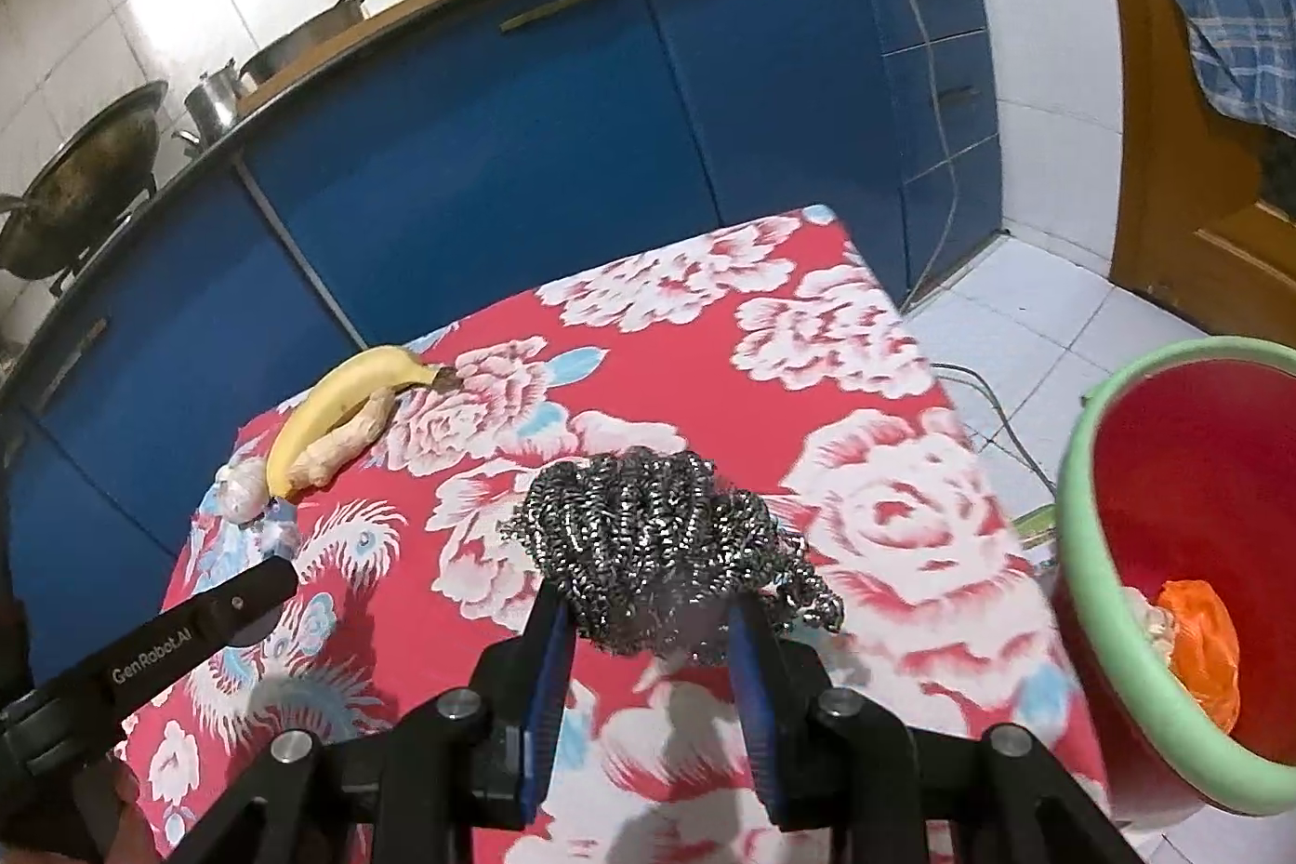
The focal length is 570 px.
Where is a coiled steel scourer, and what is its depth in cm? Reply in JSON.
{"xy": [655, 541], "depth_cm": 11.2}
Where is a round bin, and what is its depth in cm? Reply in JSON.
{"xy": [1120, 625], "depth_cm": 14.1}
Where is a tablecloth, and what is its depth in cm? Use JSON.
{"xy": [888, 504], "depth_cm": 19.8}
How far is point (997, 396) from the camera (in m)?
0.849
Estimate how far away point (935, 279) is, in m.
1.039
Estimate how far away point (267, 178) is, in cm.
41.7
